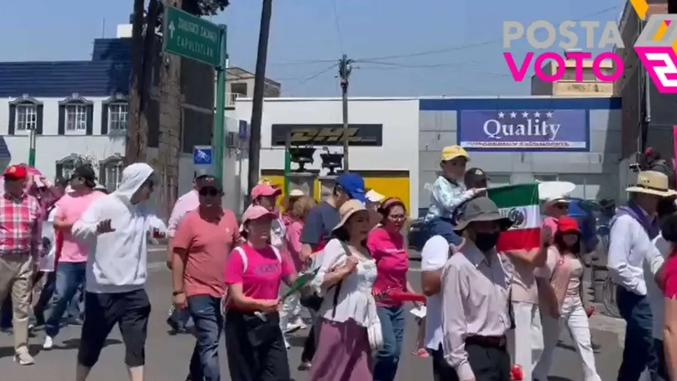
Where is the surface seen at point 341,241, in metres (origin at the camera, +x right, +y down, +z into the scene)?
(0.02, 0.33, 6.25)

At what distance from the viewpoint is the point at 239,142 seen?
170 feet

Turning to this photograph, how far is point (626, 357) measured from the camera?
704cm

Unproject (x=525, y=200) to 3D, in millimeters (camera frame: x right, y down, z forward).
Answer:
(1189, 66, 6137)

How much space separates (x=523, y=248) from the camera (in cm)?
677

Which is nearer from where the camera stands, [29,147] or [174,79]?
[174,79]

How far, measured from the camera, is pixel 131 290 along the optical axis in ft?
23.7

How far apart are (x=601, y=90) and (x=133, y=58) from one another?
33403mm

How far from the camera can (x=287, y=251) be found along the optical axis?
36.8 ft

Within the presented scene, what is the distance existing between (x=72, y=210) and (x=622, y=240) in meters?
5.56

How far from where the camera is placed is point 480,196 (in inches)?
209

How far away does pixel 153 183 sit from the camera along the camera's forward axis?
24.3ft

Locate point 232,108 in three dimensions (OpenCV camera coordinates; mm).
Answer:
(-5946, -4600, 54137)

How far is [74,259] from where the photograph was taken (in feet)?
34.3

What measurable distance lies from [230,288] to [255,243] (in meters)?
0.35

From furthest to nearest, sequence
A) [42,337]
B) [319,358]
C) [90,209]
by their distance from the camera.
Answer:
[42,337] → [90,209] → [319,358]

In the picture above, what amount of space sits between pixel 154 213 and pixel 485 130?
40652 millimetres

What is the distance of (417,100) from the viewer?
48980 millimetres

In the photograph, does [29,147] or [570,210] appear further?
[29,147]

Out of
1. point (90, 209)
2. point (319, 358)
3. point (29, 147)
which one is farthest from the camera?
point (29, 147)

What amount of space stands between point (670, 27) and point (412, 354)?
85.2 feet

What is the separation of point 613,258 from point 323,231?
10.4ft

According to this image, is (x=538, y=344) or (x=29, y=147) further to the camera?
(x=29, y=147)
